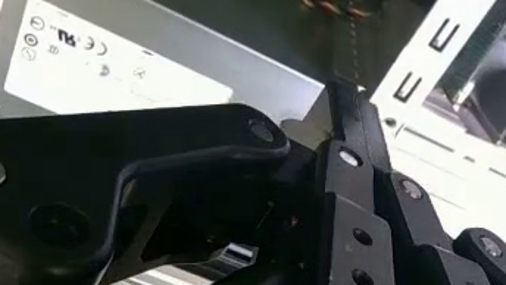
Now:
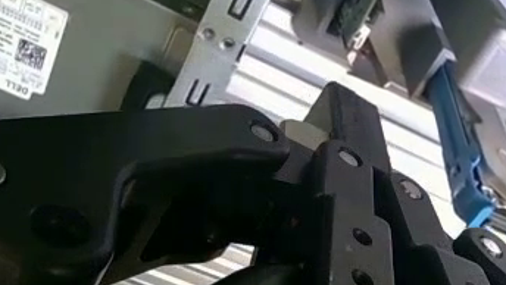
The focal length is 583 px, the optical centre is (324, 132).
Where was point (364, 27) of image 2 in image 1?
[469, 83]
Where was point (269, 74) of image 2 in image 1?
hidden
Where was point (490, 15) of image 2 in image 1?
out of view
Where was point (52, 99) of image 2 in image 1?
hidden
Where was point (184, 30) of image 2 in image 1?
hidden
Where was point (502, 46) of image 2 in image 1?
out of view
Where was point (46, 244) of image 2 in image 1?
on the gripper
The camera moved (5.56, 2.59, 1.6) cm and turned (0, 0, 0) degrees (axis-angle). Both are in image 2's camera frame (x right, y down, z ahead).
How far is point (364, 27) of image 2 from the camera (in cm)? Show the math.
Match in image 1: (469, 83)
Lens distortion: small
Corrected for the turn = (469, 83) rotated by (0, 0, 0) degrees = (469, 83)
Parallax in x = 469 - 364 = 105 px
Pixels from centre = 469 - 324 = 145 px
Depth = (focal length * move right - pixels from centre * move ahead) / parallax = (583 * 5.56 - 145 * 1.6) / 105 = (3241.48 - 232) / 105 = 3009.48 / 105 = 28.7 cm
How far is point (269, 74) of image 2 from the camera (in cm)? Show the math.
Match in image 1: hidden, so can't triangulate
Estimated depth ≈ 38.8 cm
